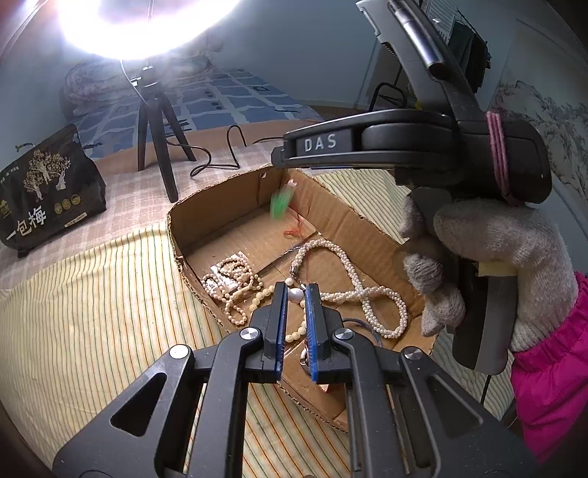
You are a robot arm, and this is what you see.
Does the open cardboard box at (220, 206) fall at a range of less than 600 mm from the camera? Yes or no?
=> yes
Who's farther from the camera here, the surface at (430, 255) or the surface at (238, 106)? Reply in plain English.
=> Between the surface at (430, 255) and the surface at (238, 106), the one lying at greater depth is the surface at (238, 106).
How far is the open cardboard box at (220, 206) to the surface at (262, 352)? Reply in plain English.
=> The real-world distance between the open cardboard box at (220, 206) and the surface at (262, 352) is approximately 208 mm.
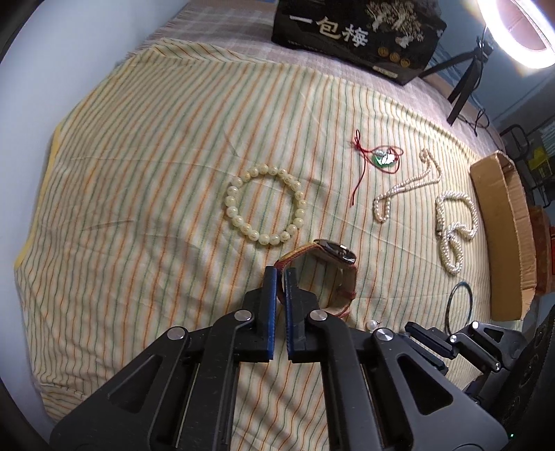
Does the surface at (114, 146) fall at a range of less than 61 mm from the camera? Yes or no?
=> no
Who's farther from the camera here, the wristwatch at (335, 255) or the surface at (203, 52)? Reply in plain English.
=> Between the wristwatch at (335, 255) and the surface at (203, 52), the one lying at greater depth is the surface at (203, 52).
How far is the wristwatch at (335, 255) to the surface at (348, 74)? Reply in plain English.
=> The real-world distance between the wristwatch at (335, 255) and the surface at (348, 74) is approximately 246 mm.
